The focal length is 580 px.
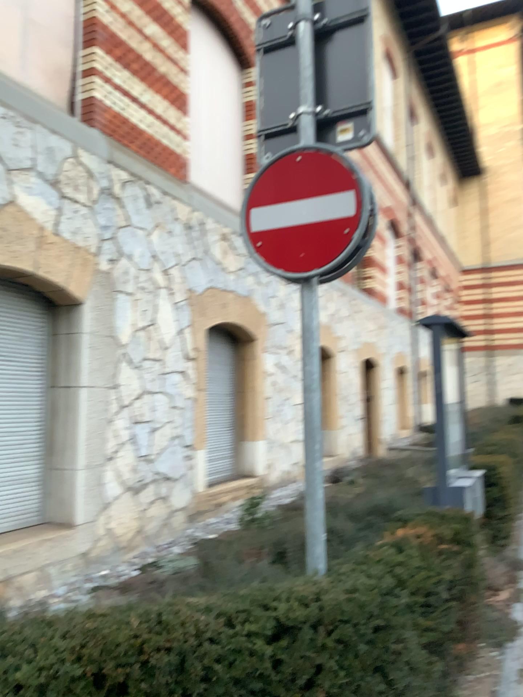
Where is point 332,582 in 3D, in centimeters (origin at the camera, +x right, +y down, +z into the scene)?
(27, 89, 212)

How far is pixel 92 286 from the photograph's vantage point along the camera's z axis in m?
4.81

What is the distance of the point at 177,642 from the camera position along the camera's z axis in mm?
1623

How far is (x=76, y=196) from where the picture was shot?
188 inches

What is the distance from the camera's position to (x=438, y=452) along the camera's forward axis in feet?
13.1

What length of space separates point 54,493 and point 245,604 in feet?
10.8

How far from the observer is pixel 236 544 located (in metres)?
4.37

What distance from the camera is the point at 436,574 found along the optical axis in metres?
2.61

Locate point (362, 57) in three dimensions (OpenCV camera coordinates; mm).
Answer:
(439, -1221, 2477)

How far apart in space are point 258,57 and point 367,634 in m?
2.53

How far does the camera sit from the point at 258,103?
9.04 ft

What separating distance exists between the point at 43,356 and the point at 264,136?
9.73ft

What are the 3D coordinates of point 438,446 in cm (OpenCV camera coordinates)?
(124, 73, 400)

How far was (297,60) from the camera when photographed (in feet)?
8.36

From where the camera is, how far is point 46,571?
4.21 metres

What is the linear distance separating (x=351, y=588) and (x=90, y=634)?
946 mm

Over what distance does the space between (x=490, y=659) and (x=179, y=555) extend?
85.3 inches

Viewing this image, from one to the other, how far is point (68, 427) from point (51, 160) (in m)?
2.15
